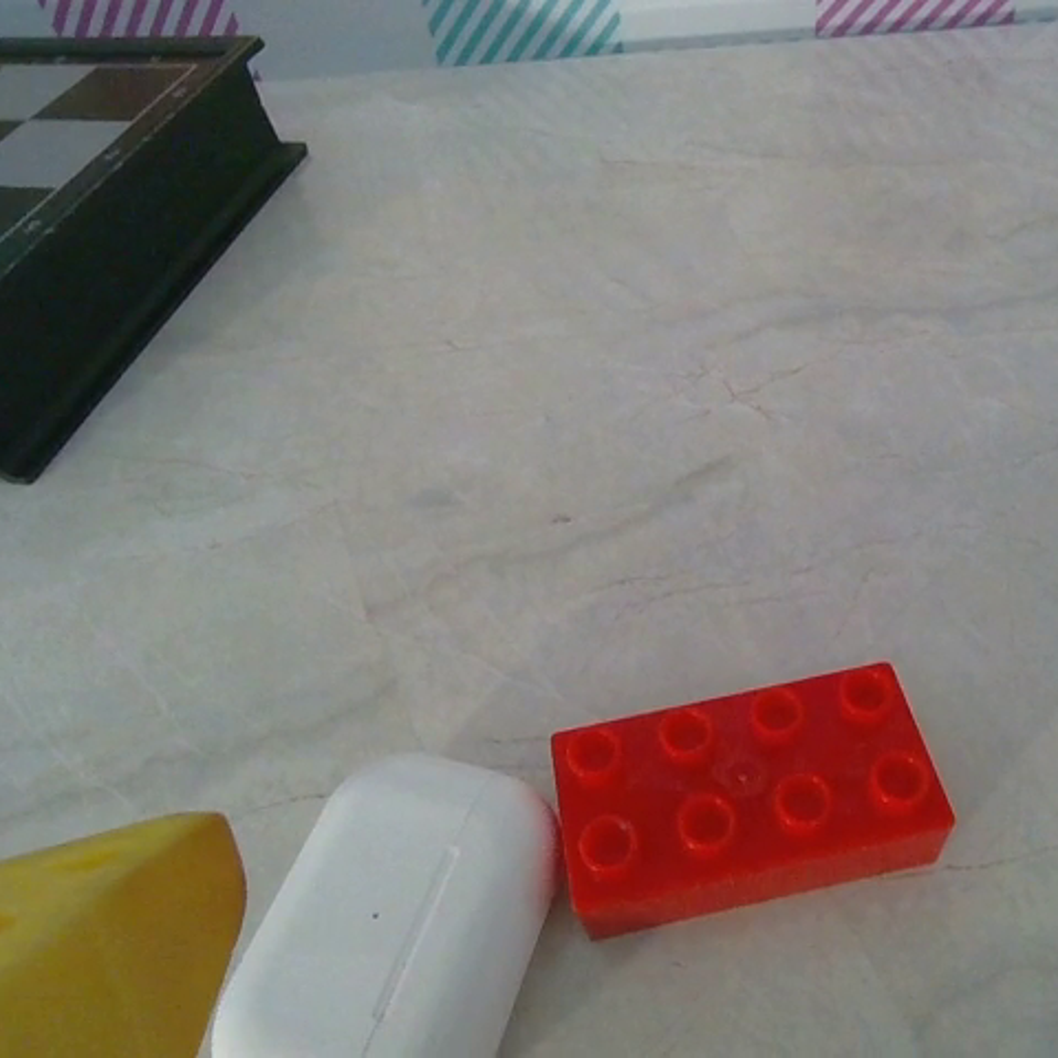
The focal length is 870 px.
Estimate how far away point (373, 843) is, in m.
0.146
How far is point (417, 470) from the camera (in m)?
0.227
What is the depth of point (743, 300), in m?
0.260
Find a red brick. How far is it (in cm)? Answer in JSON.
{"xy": [750, 790], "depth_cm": 14.5}
